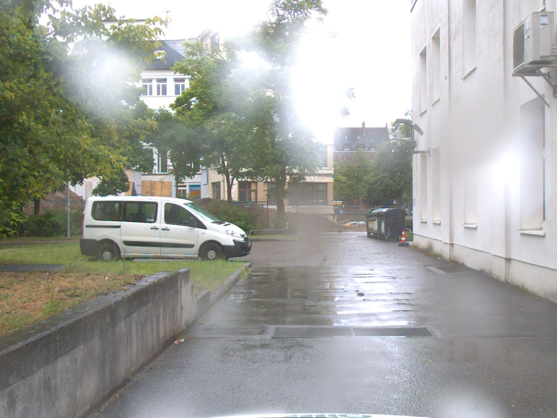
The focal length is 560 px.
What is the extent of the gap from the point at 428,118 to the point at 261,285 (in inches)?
392

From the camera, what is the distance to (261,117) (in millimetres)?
30808

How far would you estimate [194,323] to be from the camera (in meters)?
7.80

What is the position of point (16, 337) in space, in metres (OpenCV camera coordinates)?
(-1.67, 0.78, 3.65)

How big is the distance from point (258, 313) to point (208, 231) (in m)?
7.32

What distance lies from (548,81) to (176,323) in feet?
23.2

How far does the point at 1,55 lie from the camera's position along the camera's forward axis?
21.1 ft

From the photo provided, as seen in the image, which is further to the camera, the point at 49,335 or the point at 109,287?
the point at 109,287

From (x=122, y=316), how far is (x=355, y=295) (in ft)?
20.4

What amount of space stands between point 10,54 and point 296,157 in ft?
84.1

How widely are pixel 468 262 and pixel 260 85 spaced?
21.3 m

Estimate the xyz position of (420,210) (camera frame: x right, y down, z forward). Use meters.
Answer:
(5.17, 0.04, 20.25)

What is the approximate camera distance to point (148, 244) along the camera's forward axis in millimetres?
16023

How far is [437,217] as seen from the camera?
18171 millimetres

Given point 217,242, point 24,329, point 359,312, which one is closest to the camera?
point 24,329

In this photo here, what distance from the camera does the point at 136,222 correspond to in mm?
15977

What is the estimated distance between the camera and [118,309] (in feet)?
15.7

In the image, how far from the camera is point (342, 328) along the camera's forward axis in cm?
748

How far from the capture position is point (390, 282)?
11.8 m

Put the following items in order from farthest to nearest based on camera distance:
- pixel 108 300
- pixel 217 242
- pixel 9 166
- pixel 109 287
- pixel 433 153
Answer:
pixel 433 153 → pixel 217 242 → pixel 9 166 → pixel 109 287 → pixel 108 300

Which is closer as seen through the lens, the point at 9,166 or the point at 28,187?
the point at 9,166

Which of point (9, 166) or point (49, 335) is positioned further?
point (9, 166)

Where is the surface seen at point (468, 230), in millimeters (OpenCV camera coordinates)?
(4843, 511, 14164)
